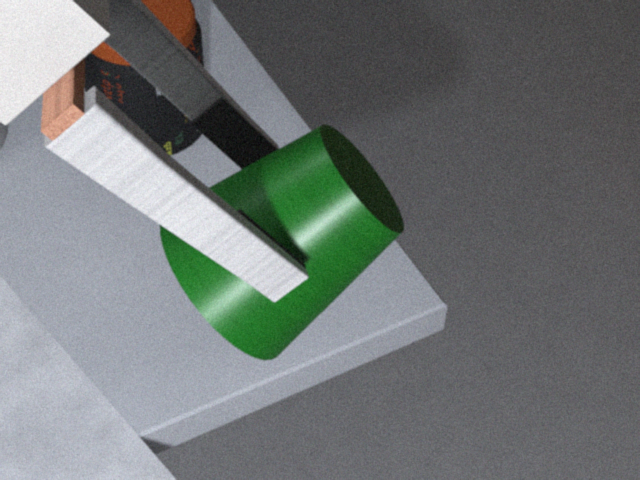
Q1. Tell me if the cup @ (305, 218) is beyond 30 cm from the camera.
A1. yep

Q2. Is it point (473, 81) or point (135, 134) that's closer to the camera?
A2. point (135, 134)

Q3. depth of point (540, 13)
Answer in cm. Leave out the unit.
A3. 248.6

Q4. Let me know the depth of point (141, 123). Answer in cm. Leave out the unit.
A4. 82.5

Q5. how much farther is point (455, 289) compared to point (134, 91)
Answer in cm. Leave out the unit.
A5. 117.1

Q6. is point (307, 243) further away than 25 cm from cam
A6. yep

